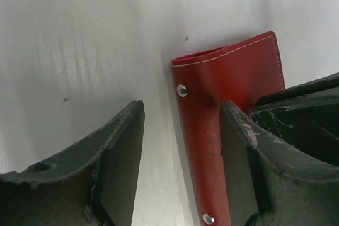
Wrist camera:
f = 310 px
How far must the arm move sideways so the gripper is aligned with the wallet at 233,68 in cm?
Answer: Right by 2.8 cm
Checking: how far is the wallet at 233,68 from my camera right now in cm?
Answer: 16.2 cm
